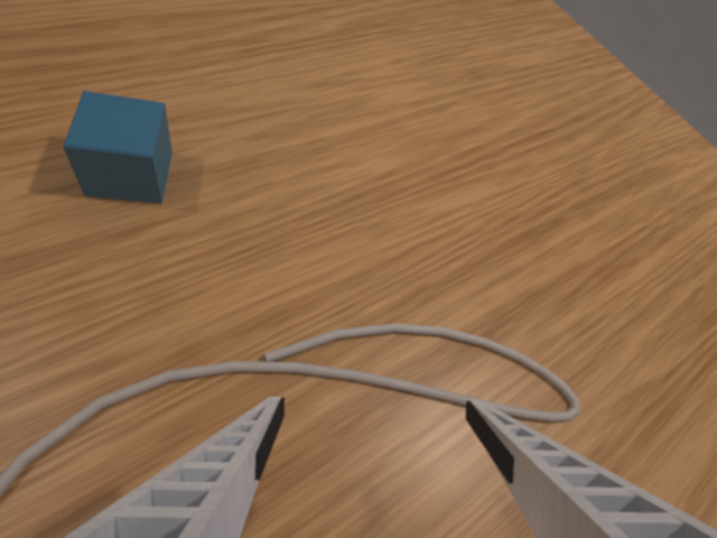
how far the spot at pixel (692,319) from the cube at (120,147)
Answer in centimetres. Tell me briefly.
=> 44.0 cm
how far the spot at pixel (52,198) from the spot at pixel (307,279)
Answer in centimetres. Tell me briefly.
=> 16.6 cm
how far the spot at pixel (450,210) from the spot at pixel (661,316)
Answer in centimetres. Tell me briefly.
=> 19.1 cm
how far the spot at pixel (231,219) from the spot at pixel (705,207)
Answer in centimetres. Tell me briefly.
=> 46.1 cm
